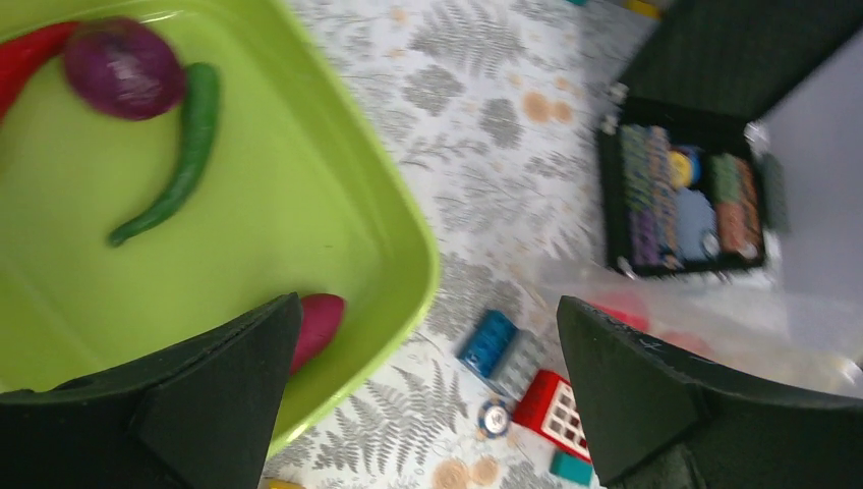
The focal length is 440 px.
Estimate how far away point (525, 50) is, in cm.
53.4
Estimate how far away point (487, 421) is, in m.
0.451
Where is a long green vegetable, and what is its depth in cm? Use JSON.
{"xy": [198, 112], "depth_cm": 33.9}
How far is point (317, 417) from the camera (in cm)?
30.6
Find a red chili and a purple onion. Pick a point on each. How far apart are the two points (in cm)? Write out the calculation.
Red chili: at (27, 50), depth ≈ 30.2 cm
Purple onion: at (121, 65), depth ≈ 29.6 cm
Difference in the image plane ≈ 7.0 cm
Depth difference = 30.2 - 29.6 = 0.6 cm
Total distance = √(difference in the image plane² + depth difference²) = √(7.0² + 0.6²) = 7.0 cm
